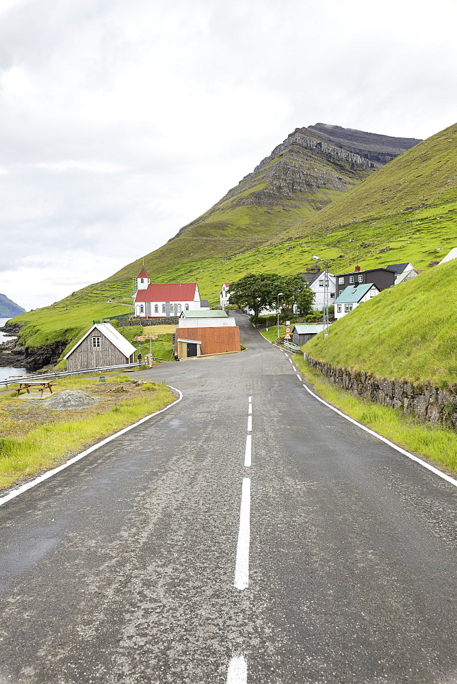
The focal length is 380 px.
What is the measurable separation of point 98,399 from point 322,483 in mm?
15872

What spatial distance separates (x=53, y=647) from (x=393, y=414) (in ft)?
41.9

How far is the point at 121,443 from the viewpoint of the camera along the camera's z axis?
10.6 m

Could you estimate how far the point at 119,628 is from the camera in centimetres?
333

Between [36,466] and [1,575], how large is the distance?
173 inches

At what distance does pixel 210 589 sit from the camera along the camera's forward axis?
3867mm

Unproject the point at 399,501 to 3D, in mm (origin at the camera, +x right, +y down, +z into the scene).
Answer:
(2878, 2683, 6305)

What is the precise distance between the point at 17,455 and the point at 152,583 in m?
6.35

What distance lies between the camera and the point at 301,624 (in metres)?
3.36

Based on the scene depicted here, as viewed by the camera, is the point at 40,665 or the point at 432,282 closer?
the point at 40,665

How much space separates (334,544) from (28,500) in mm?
5021

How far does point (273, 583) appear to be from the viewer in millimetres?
3986

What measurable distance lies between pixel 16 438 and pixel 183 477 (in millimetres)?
5575

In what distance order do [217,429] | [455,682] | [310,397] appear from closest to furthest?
[455,682] < [217,429] < [310,397]

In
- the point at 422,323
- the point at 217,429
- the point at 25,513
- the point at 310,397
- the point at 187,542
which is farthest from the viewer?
the point at 310,397

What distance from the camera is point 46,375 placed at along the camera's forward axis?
131 feet

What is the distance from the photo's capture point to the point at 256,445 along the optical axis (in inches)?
401

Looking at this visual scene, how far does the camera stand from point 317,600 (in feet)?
12.1

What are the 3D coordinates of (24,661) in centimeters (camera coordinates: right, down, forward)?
(-161, 253, 297)

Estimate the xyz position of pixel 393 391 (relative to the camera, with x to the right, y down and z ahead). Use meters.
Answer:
(6.49, 1.95, 14.75)

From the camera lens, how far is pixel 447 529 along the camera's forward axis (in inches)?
207

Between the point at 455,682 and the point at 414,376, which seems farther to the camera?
the point at 414,376

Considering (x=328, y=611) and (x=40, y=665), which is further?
(x=328, y=611)
